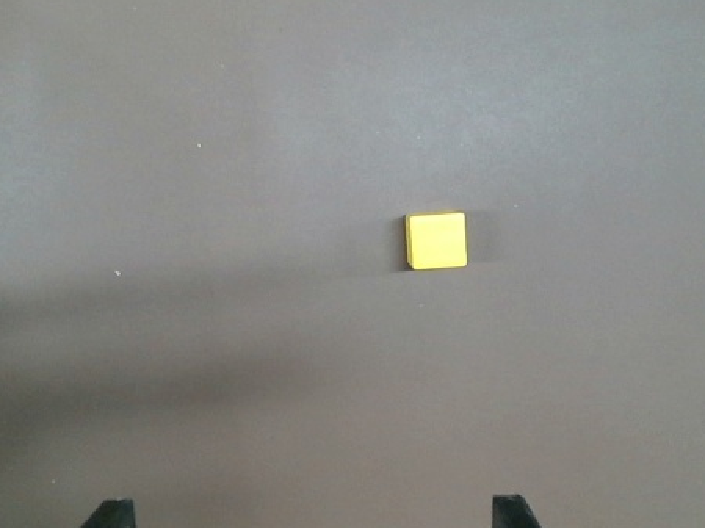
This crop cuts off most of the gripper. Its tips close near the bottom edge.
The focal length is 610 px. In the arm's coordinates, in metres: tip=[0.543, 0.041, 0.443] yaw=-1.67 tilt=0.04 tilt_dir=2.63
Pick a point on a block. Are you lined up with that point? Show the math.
Block: pixel (437, 240)
Spot straight below the gripper: (347, 276)
Error right in the picture ≈ 0.085 m
Error up in the picture ≈ 0.039 m
Picture right, in the arm's axes = (cos(yaw), sin(yaw)) = (cos(-1.67), sin(-1.67)) = (-0.099, -0.995)
Picture up, in the arm's axes = (-sin(yaw), cos(yaw)) = (0.995, -0.099)
Move = error right * picture right + error up * picture up = 0.085 * (-0.099, -0.995) + 0.039 * (0.995, -0.099) = (0.030, -0.088) m
Goal = tip + move = (0.543, 0.041) + (0.030, -0.088) = (0.573, -0.047) m
Length of the move = sqrt(0.030^2 + (-0.088)^2) = 0.093 m
Lined up (within 0.02 m)? 0.093 >= 0.02, so no
